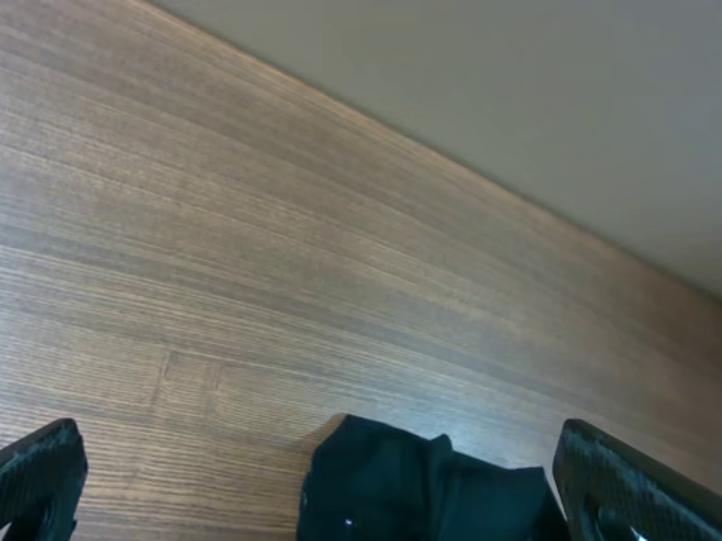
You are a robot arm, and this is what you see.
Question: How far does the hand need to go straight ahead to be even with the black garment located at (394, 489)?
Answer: roughly 189 millimetres

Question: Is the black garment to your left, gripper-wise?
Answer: no

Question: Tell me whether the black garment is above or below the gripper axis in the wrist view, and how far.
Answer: down 239 millimetres

